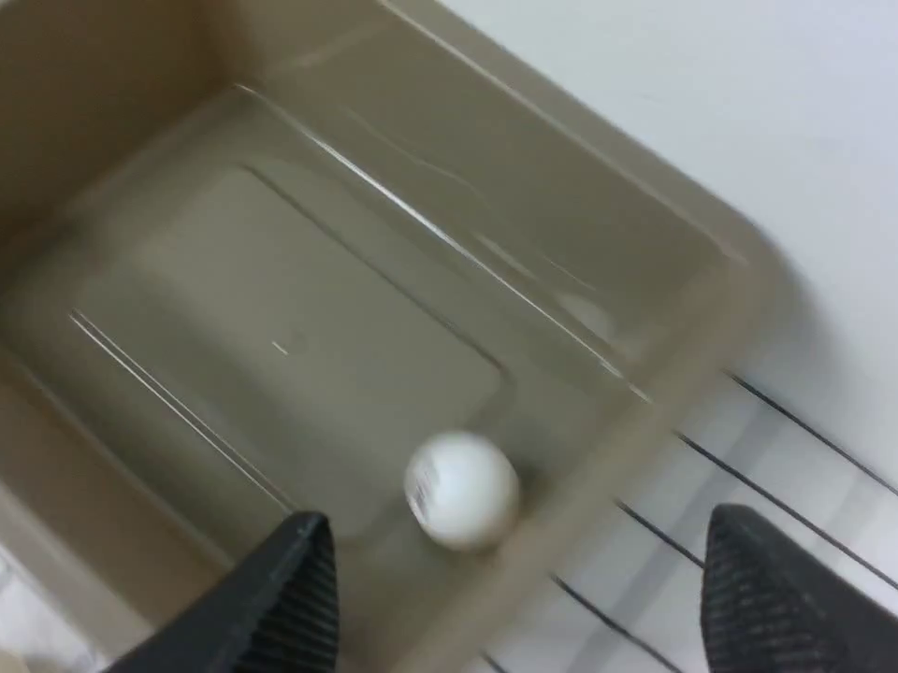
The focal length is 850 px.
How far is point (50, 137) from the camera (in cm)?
33.0
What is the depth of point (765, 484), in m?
0.329
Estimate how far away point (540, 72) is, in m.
0.297
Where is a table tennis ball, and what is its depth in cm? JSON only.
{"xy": [461, 478], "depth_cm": 28.7}
